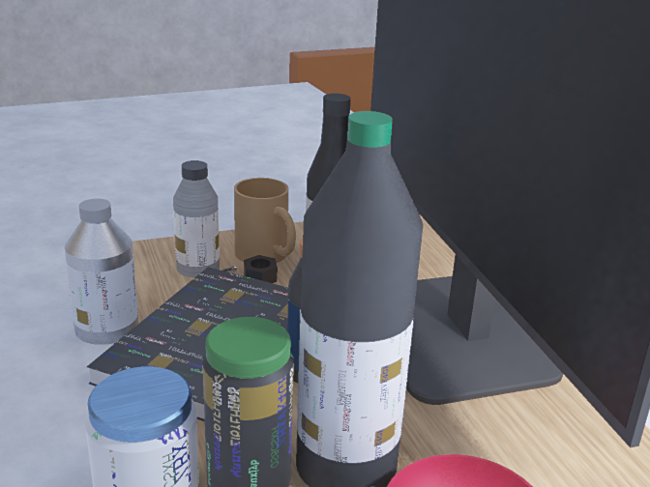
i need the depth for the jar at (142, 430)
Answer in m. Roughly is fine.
0.58
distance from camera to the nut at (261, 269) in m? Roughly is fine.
0.94
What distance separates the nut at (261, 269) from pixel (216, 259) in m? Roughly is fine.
0.06
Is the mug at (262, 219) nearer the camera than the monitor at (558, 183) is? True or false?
false
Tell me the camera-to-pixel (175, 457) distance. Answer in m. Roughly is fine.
0.60
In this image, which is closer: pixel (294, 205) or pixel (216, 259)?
pixel (216, 259)
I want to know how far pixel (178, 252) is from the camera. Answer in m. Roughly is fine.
0.95
